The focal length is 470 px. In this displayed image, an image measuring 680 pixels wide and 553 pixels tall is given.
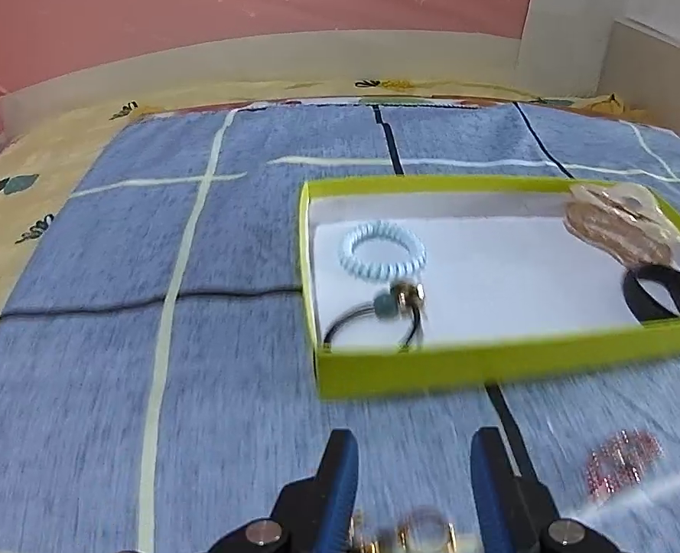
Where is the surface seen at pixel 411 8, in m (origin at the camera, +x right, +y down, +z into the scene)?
(0.178, -0.793, 1.212)

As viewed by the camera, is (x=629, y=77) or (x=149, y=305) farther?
(x=629, y=77)

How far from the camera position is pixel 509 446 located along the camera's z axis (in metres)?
0.185

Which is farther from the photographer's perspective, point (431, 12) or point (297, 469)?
point (431, 12)

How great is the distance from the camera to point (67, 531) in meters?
0.155

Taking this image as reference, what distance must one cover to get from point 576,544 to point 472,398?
0.146 m

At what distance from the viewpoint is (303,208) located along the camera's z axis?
280mm

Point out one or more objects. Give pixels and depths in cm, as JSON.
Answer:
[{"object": "blue bedspread", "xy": [128, 377], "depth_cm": 21.9}]

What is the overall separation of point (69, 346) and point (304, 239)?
0.488 feet

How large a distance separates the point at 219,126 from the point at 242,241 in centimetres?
21.4

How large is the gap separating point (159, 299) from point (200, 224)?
0.077 metres

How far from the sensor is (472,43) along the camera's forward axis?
1279 millimetres

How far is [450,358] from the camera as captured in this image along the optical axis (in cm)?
19.4

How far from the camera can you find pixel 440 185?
0.312m

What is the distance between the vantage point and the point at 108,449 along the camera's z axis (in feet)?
0.613

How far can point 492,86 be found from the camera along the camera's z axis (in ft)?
4.467

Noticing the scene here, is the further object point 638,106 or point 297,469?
point 638,106

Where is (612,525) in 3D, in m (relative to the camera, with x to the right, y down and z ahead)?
(0.110, 0.102, 0.150)
